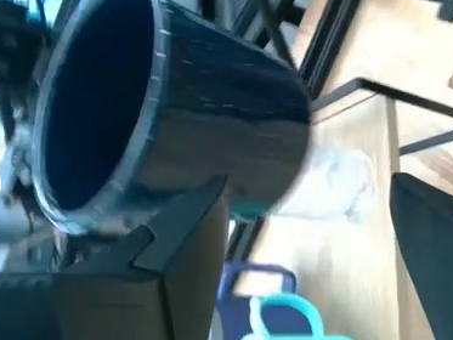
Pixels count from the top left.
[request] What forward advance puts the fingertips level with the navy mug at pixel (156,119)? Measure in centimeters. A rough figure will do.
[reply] 3cm
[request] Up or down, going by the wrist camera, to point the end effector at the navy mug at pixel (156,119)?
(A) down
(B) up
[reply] B
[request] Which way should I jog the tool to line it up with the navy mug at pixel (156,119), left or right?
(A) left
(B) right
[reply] A
